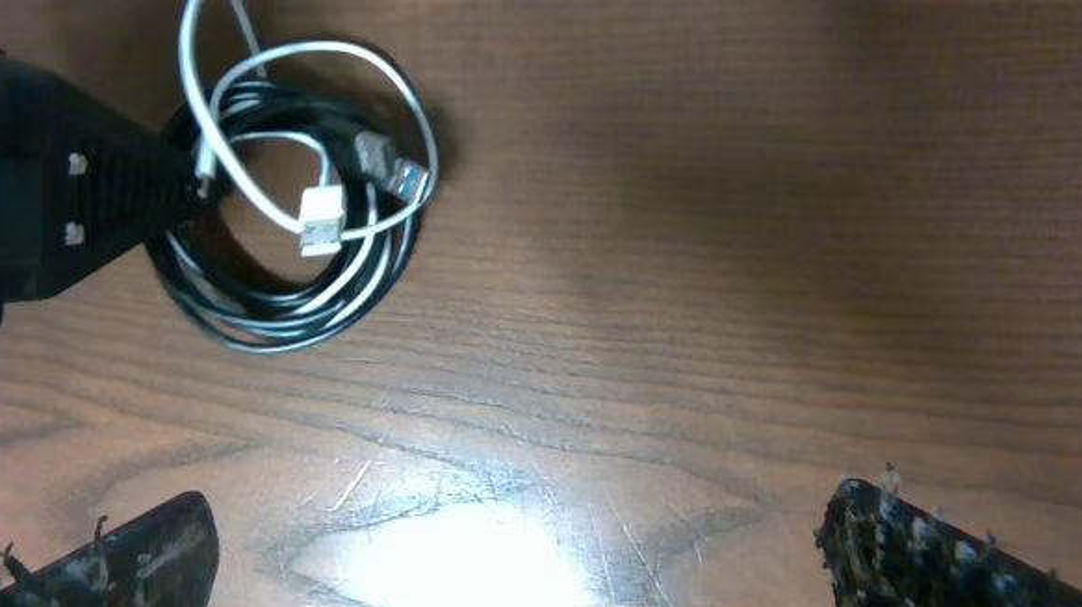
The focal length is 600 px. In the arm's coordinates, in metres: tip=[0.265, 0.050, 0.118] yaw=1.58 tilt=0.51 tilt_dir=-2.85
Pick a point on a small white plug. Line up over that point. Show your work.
Small white plug: pixel (322, 203)
Where the gripper would land: (563, 449)
Offset right in the image ≈ -0.083 m
Offset up in the image ≈ 0.087 m
Image right, in the arm's axes = (cos(yaw), sin(yaw)) = (cos(1.58), sin(1.58)) = (-0.009, 1.000)
Image up, in the arm's axes = (-sin(yaw), cos(yaw)) = (-1.000, -0.009)
Move = offset right · image right + offset up · image up = -0.083 · (-0.009, 1.000) + 0.087 · (-1.000, -0.009) = (-0.086, -0.084) m
New position = tip + move = (0.265, 0.050) + (-0.086, -0.084) = (0.179, -0.034) m
Distance to move = √((-0.086)² + (-0.084)²) = 0.120 m
Lined up already (within 0.02 m)? 0.120 ≥ 0.02, so no
